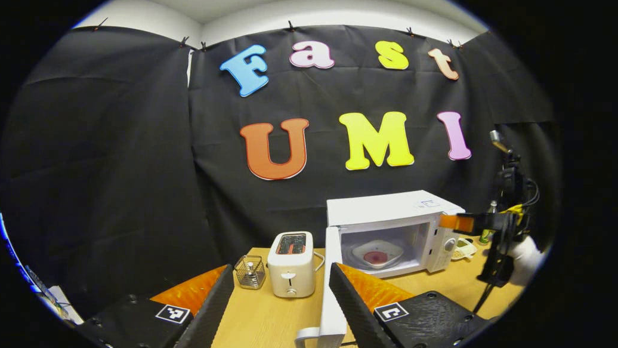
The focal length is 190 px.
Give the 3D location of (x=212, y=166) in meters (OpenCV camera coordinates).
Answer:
(-0.425, -0.042, 0.769)

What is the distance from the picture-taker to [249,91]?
790 millimetres

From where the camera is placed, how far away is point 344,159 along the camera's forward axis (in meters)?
0.818

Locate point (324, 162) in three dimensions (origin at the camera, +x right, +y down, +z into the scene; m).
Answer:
(0.066, -0.055, 0.812)

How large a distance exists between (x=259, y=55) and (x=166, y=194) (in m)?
0.871

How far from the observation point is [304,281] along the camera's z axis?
0.411m

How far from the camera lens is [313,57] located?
793 mm

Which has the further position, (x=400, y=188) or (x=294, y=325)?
(x=400, y=188)

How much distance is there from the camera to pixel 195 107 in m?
0.766

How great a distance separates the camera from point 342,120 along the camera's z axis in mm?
814

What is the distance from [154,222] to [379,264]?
821 mm

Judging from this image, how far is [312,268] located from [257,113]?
72.6 centimetres

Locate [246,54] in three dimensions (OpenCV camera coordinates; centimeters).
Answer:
(-29.4, -71.6, 77.3)

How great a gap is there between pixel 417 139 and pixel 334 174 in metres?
0.468

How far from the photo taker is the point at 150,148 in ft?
1.821

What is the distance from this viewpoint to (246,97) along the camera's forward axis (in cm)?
78.9

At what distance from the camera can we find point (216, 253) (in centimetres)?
76.0

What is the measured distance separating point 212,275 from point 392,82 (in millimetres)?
1059

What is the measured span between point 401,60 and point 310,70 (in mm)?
533

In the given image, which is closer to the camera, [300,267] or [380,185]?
[300,267]

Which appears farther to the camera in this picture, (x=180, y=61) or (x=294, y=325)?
(x=180, y=61)
